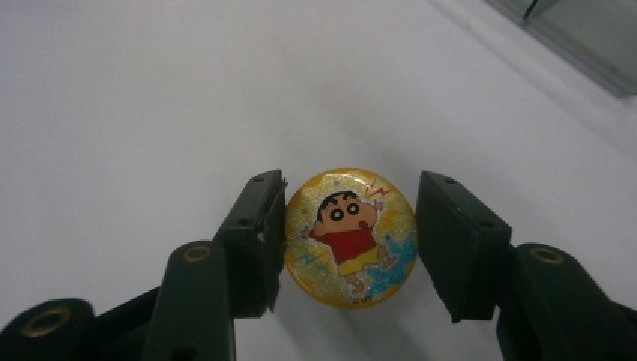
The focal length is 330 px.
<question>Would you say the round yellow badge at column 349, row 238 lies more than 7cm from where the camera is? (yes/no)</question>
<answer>Yes.</answer>
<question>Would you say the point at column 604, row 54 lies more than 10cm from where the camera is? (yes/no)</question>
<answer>Yes.</answer>
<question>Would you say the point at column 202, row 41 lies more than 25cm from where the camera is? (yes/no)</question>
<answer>No.</answer>
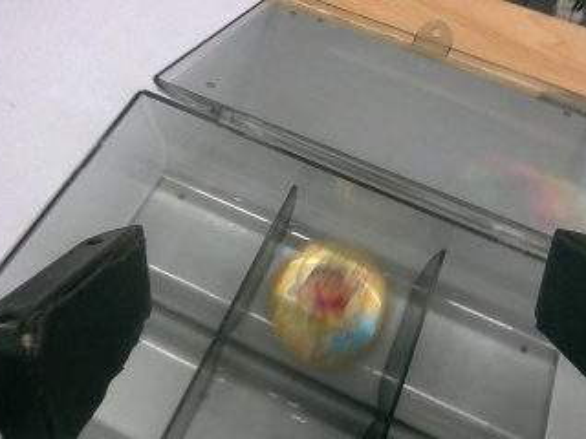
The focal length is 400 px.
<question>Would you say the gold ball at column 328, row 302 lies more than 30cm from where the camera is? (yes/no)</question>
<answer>No.</answer>
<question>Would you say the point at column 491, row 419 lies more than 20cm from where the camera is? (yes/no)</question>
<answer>No.</answer>
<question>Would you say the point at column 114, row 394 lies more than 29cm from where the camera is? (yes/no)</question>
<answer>No.</answer>
